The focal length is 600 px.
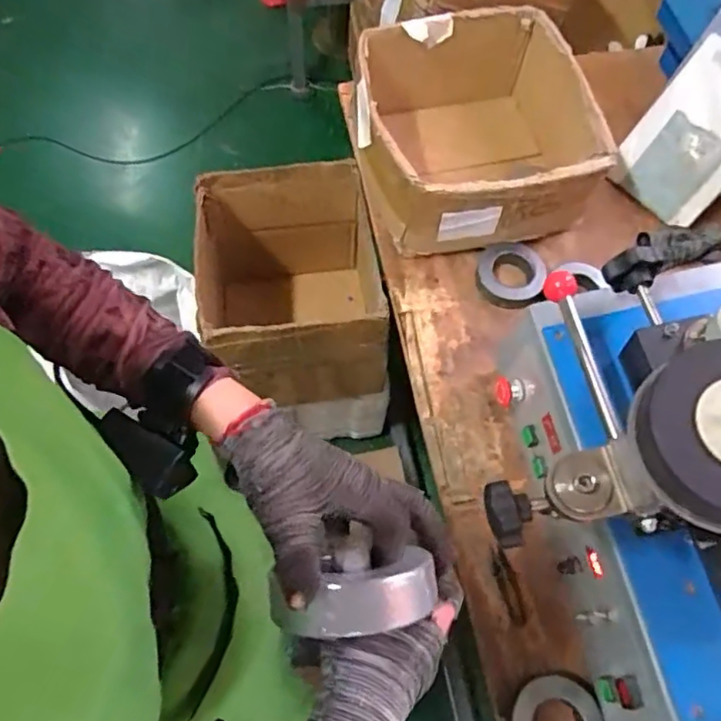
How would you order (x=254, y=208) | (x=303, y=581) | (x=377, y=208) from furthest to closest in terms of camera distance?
(x=254, y=208)
(x=377, y=208)
(x=303, y=581)

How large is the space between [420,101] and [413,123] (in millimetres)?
56

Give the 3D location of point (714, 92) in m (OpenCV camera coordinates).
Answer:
(0.536, -0.407, 0.916)

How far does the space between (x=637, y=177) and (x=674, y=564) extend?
2.200 ft

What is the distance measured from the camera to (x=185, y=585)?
17.03 inches

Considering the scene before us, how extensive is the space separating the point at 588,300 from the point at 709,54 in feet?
1.678

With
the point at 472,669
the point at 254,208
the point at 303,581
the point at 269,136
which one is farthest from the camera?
the point at 269,136

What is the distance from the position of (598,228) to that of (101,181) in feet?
4.875

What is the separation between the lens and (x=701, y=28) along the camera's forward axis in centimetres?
97.6

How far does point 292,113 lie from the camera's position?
1918mm

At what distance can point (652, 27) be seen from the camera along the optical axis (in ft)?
4.603

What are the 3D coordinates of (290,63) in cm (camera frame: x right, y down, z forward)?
(-24.2, -102.1, 207.9)

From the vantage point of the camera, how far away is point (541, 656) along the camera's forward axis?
71.7 centimetres

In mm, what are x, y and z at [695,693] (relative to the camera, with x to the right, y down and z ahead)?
(311, 309, 561)

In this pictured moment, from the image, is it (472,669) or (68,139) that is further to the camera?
(68,139)

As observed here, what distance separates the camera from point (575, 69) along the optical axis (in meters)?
0.906

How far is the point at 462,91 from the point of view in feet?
3.482

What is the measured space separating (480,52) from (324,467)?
2.861 feet

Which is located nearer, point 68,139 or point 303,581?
point 303,581

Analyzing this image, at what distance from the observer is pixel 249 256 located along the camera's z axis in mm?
1238

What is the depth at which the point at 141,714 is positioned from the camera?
328 mm

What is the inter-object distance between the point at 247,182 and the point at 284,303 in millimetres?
306
